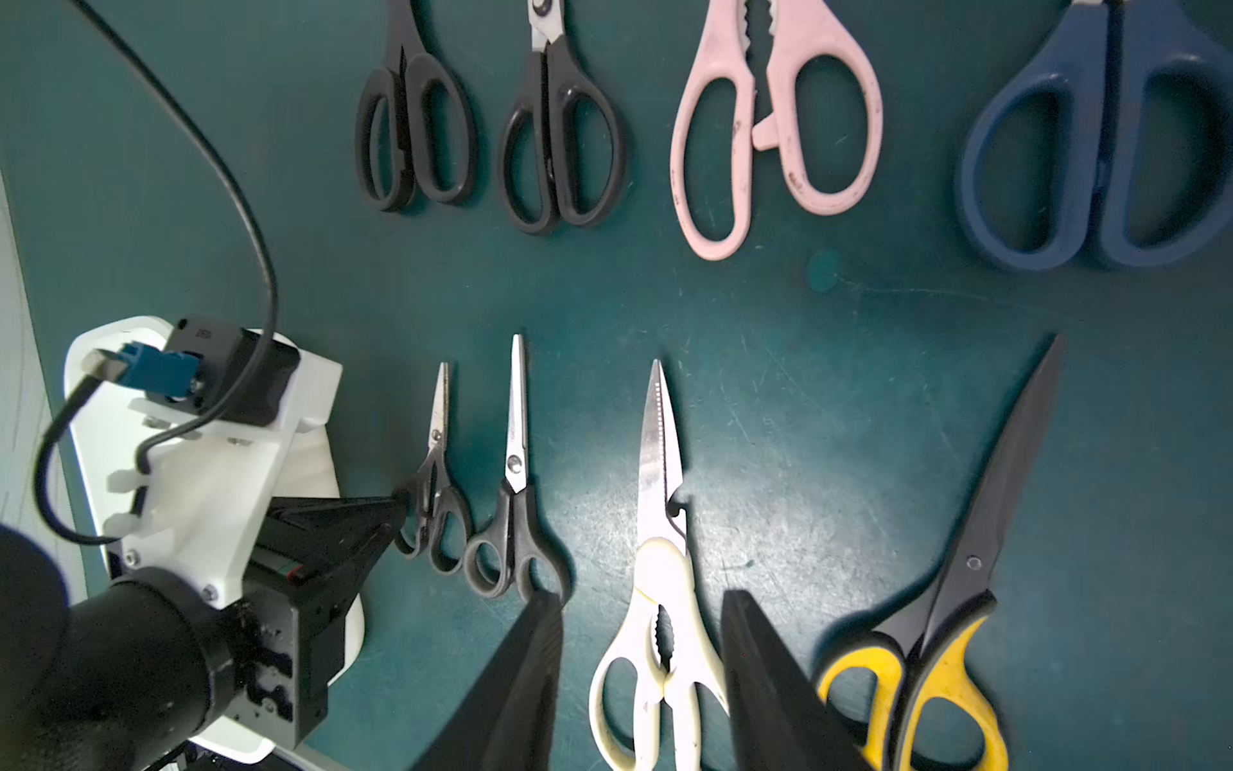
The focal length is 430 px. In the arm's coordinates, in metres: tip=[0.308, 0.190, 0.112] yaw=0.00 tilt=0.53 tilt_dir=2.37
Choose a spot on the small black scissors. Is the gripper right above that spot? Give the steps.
Small black scissors: at (435, 515)
Where the gripper would land: (723, 481)
Gap right in the picture ≈ -0.164 m
Gap up in the picture ≈ -0.039 m
Picture right, in the arm's axes = (cos(yaw), sin(yaw)) = (cos(0.00), sin(0.00)) = (1.000, 0.000)
Picture up, in the arm's axes = (-sin(yaw), cos(yaw)) = (0.000, 1.000)
Move = gap right · picture right + gap up · picture up = -0.164 · (1.000, 0.000) + (-0.039) · (0.000, 1.000) = (-0.164, -0.039) m
New position = tip + move = (0.308, 0.190) + (-0.164, -0.039) = (0.144, 0.151) m
Distance to move = √((-0.164)² + (-0.039)²) = 0.169 m
Lined up (within 0.02 m)? 0.169 ≥ 0.02, so no
